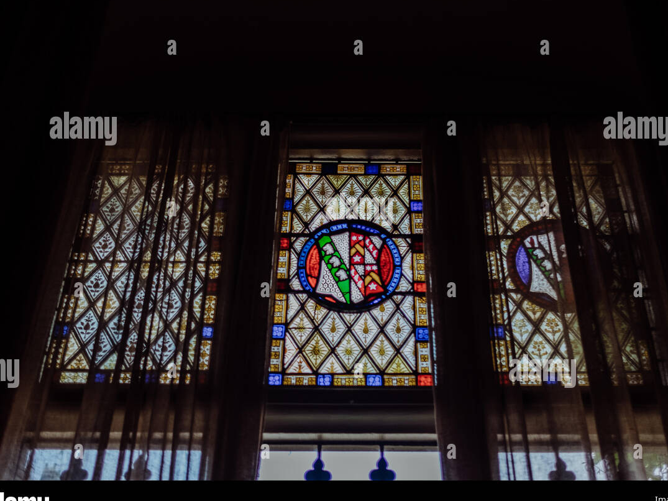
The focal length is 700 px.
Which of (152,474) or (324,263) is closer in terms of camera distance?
(152,474)

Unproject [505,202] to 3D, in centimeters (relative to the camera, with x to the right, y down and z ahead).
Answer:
(94, -26, 382)

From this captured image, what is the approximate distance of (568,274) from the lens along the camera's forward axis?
11.5ft

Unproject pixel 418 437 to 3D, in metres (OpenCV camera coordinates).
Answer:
(0.42, 0.93, 3.47)

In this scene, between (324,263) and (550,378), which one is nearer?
(550,378)

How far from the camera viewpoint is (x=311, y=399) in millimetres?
3576

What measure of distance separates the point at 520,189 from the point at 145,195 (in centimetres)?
206

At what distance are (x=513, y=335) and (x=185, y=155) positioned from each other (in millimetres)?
2069

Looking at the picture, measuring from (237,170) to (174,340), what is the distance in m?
1.12

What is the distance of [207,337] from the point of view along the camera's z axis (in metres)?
3.38

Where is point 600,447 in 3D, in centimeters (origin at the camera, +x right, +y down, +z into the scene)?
(113, 84, 294)

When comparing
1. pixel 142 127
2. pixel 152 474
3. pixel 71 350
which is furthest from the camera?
pixel 142 127

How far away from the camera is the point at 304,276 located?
3.98 metres

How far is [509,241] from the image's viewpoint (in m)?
3.75

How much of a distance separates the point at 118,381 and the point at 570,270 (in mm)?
2230

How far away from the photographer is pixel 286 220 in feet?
13.7

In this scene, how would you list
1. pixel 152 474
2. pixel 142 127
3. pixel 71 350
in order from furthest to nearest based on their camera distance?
pixel 142 127, pixel 71 350, pixel 152 474

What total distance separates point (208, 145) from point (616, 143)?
2.36 m

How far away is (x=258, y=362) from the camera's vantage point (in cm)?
329

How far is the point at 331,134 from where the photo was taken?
4378 mm

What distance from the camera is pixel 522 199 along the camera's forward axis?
3840 mm

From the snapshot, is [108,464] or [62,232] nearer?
[108,464]

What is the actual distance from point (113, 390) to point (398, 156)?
7.31 feet
